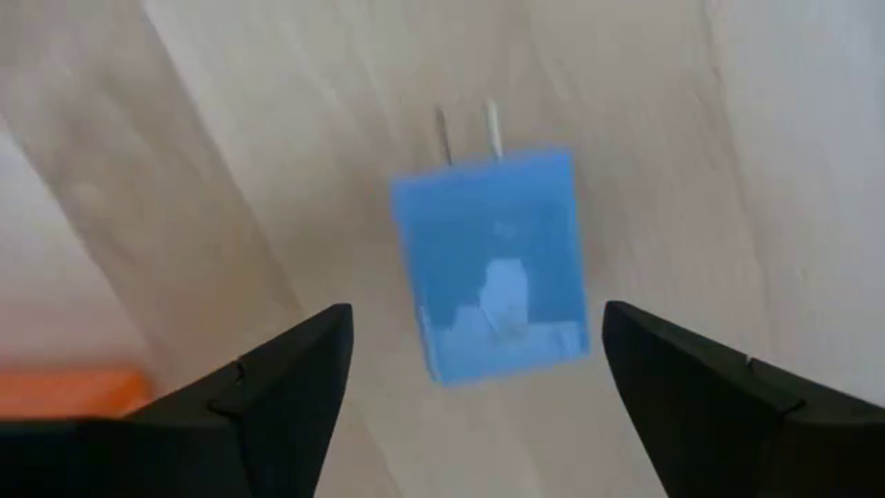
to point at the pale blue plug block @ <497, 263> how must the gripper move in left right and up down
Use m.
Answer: Right 0.004 m and up 0.011 m
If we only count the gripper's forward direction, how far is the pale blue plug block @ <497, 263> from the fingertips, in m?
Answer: 0.012 m
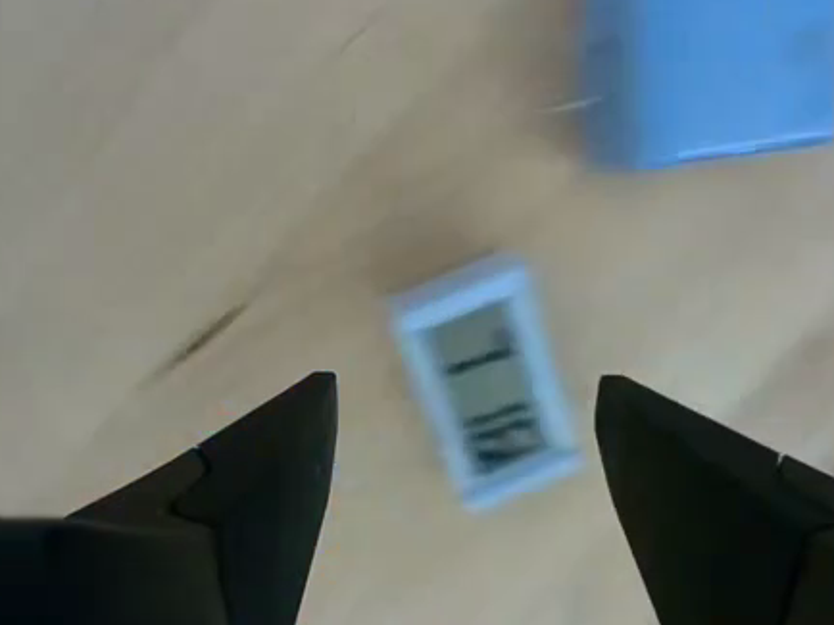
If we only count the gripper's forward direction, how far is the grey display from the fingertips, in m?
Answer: 0.045 m
